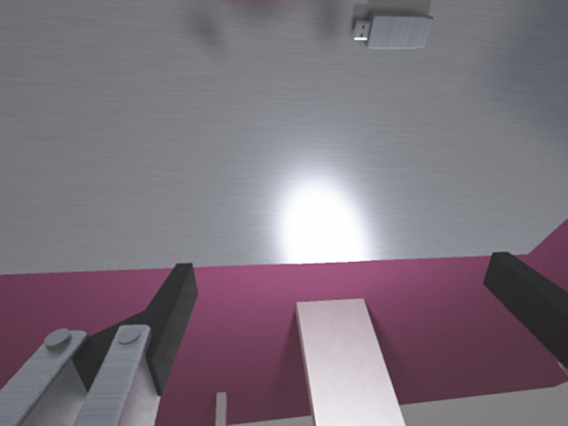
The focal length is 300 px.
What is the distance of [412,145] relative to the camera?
0.205 metres

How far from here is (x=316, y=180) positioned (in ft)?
0.711

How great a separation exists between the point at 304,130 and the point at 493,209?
195 mm

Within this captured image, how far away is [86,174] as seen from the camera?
0.626ft

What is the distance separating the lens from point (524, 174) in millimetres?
237

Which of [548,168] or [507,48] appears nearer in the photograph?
[507,48]

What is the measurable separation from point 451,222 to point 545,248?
70.35 inches

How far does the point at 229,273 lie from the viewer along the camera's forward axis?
4.581 feet

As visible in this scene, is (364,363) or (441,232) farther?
(364,363)

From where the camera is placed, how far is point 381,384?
140.2cm

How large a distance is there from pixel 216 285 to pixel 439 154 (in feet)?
4.501

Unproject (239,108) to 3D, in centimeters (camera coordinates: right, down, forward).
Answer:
(-2.6, -6.0, 17.2)

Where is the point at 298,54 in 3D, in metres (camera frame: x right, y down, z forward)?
(0.008, -0.082, 0.155)

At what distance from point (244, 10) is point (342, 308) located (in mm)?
1678

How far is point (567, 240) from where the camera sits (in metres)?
1.536

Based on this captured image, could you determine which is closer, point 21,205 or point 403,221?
point 21,205

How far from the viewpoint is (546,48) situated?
16.7 cm
